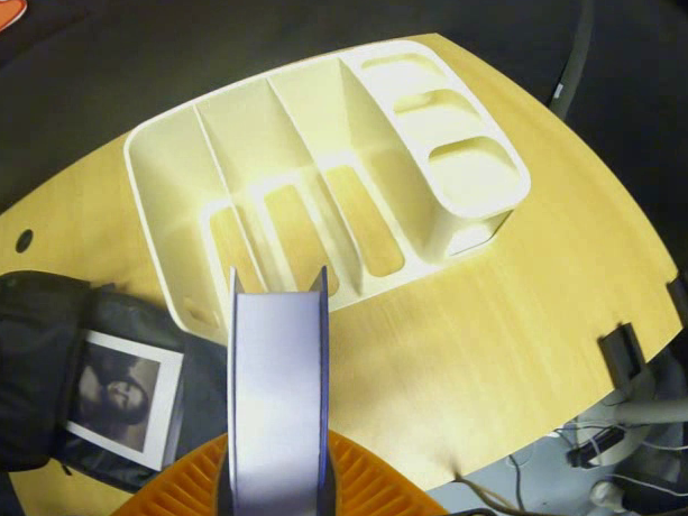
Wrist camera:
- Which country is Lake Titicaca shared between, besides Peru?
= Lake Titicaca is shared between Peru and Bolivia.
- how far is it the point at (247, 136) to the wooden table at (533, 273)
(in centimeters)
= 38.5
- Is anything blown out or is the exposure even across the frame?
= Bright table, very dark surroundings
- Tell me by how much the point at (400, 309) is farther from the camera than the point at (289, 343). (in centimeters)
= 27.7
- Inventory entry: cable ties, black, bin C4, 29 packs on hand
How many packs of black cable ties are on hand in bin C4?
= There are 29 packs on hand.
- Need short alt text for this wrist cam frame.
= Gripper above table with white compartment organizer
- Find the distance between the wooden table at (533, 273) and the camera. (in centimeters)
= 40.0
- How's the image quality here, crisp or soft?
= Somewhat soft and grainy
